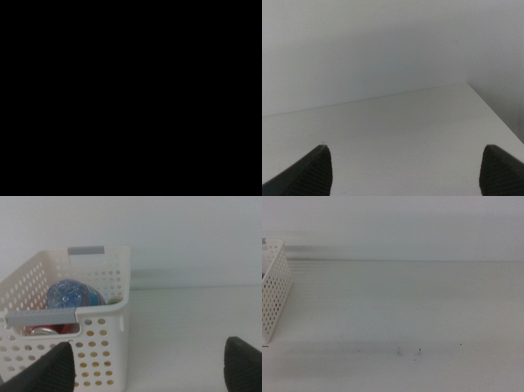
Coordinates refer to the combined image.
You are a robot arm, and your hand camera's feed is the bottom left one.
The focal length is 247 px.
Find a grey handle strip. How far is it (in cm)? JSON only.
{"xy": [40, 317], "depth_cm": 25.2}
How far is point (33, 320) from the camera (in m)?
0.254
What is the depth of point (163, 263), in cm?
61.1
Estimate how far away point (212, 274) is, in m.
0.622
